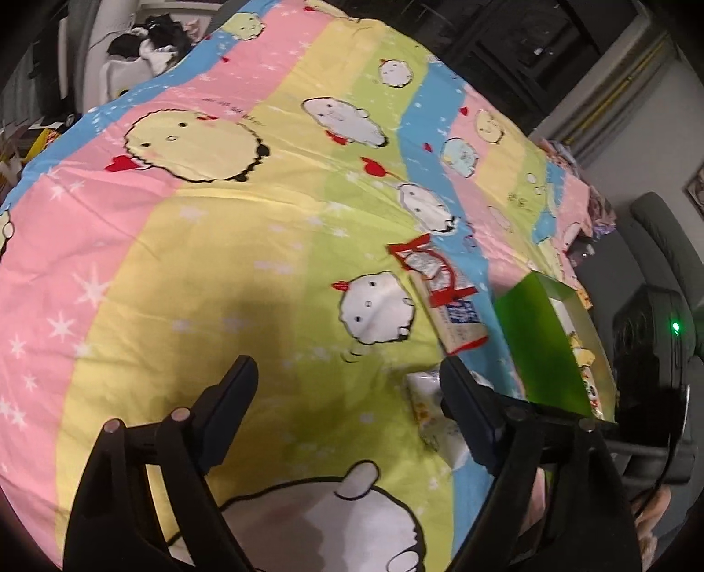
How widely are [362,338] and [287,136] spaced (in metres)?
0.251

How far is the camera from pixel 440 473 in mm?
145

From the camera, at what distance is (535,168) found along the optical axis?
58.6 centimetres

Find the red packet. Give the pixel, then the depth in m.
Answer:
(424, 268), 0.235 m

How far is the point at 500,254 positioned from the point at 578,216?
0.595 meters

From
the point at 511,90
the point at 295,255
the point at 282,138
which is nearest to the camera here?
the point at 295,255

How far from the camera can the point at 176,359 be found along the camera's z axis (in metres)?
0.116

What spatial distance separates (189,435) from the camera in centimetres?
6.1

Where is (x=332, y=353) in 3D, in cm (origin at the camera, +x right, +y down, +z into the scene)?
(-1.2, 4.1, 16.6)

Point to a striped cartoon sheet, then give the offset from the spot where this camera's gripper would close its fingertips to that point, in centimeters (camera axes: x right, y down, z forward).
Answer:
(219, 273), offset (-8.4, -4.4, 2.5)

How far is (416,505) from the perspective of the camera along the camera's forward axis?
0.401 feet

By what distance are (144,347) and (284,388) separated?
3.19 inches

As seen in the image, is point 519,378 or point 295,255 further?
point 519,378

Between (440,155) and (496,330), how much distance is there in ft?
1.424

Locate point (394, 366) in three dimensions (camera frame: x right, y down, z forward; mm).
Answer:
(29, 55, 182)

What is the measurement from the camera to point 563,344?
20.6cm

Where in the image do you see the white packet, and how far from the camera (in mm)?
[424, 396], 152 mm

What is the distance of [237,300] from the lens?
153mm

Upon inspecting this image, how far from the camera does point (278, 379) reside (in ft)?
0.458

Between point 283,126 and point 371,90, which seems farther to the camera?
point 371,90
